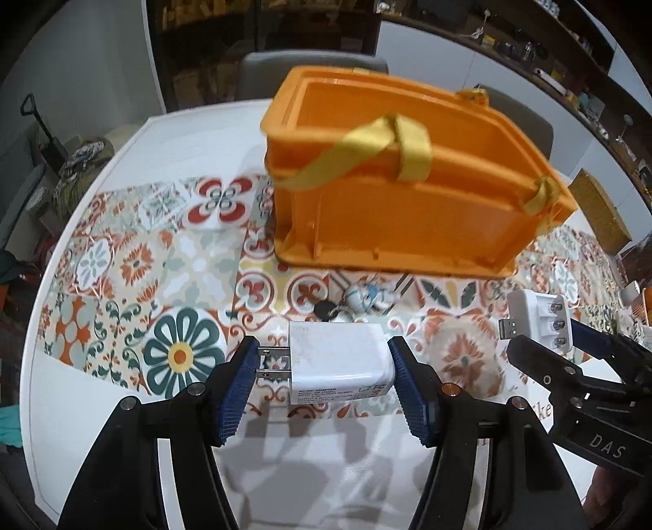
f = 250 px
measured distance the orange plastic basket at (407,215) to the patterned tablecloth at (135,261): 30 centimeters
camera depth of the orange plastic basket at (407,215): 19 centimeters
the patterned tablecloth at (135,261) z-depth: 24 centimeters
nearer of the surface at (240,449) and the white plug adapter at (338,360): The white plug adapter at (338,360)
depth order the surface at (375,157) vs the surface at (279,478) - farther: The surface at (279,478)
